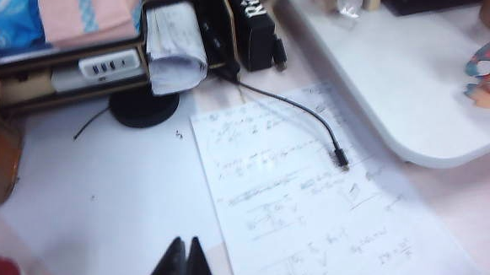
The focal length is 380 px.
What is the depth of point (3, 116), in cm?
55.4
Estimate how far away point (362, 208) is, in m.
0.41
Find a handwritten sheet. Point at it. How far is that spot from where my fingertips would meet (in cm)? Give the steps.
Where the fingertips would meet: at (189, 242), depth ≈ 9.6 cm
Handwritten sheet: at (310, 229), depth ≈ 40.2 cm
Forward = object depth - fingertip depth = 40.2 - 9.6 = 30.6 cm
Right of the fingertips ≈ 9.8 cm
Down from the fingertips ≈ 10.5 cm
Straight-line distance = √(forward² + right² + down²) = √(30.6² + 9.8² + 10.5²) = 33.8 cm
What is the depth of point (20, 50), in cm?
48.8
